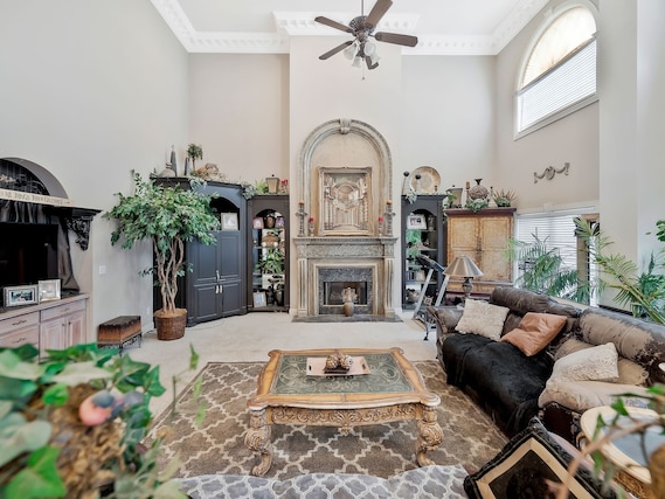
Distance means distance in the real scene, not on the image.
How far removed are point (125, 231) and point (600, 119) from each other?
19.6ft

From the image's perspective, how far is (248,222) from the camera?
574 centimetres

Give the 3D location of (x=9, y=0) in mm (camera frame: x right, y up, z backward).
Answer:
(-2809, 2165, -2506)

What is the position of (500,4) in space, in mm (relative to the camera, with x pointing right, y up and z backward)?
(2908, 4256, -5261)

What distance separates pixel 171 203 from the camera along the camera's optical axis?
400cm

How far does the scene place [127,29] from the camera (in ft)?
13.6

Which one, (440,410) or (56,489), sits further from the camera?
(440,410)

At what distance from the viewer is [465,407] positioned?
104 inches

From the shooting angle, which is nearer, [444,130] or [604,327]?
[604,327]

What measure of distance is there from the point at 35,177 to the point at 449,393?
4627 mm

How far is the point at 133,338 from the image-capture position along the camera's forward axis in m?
3.76

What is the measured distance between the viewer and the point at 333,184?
5.80 metres

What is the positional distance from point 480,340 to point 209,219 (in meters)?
3.87

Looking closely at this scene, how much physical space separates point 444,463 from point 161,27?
7.10 m

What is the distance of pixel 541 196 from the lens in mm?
5012

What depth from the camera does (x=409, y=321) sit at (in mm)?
5350

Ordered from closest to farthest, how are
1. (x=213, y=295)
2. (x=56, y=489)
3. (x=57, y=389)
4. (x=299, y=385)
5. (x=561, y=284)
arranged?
(x=56, y=489)
(x=57, y=389)
(x=299, y=385)
(x=561, y=284)
(x=213, y=295)

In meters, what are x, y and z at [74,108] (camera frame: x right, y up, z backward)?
(-2.86, 1.56, -3.21)

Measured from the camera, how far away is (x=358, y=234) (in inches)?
227

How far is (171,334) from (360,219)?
3.75 m

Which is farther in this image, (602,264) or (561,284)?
(561,284)

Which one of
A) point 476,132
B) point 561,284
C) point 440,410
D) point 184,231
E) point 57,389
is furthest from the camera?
point 476,132

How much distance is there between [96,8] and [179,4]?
6.58ft
